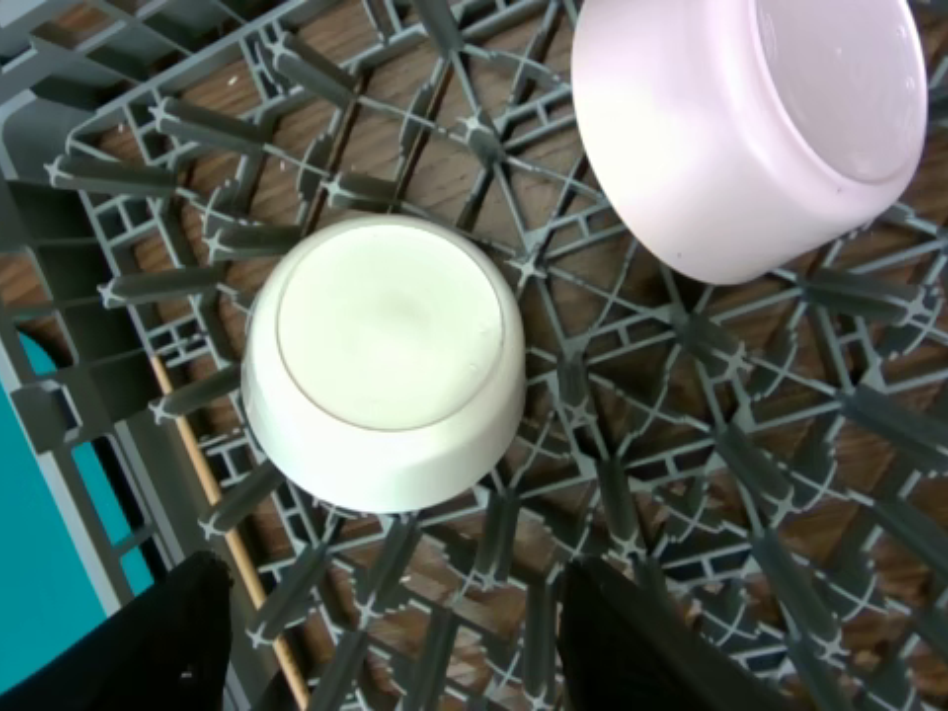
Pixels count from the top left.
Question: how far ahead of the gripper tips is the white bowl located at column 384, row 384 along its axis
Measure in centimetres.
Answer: 12.3 cm

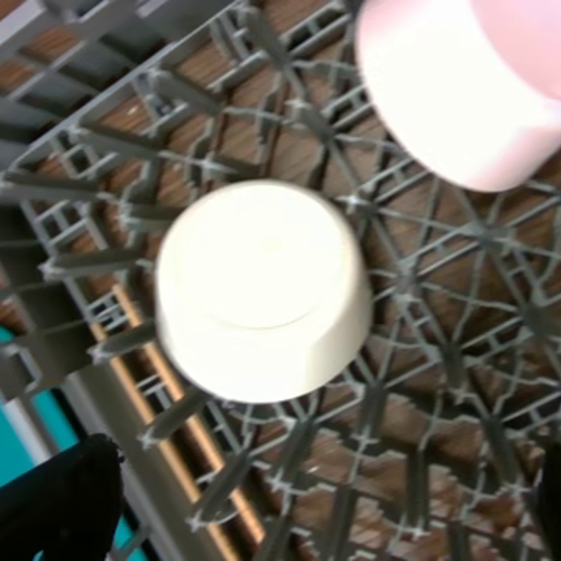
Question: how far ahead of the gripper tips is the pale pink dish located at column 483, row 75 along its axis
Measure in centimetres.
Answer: 13.5 cm

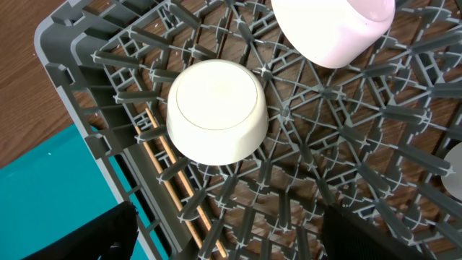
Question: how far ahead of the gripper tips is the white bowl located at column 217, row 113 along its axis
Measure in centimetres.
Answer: 13.9 cm

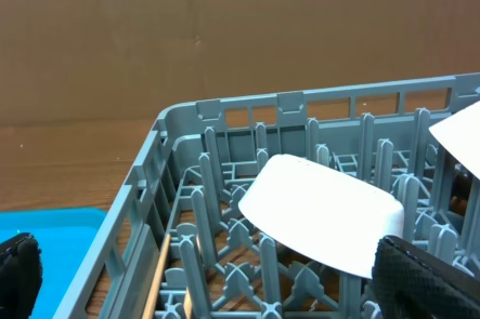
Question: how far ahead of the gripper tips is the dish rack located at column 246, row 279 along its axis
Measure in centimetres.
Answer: 12.4 cm

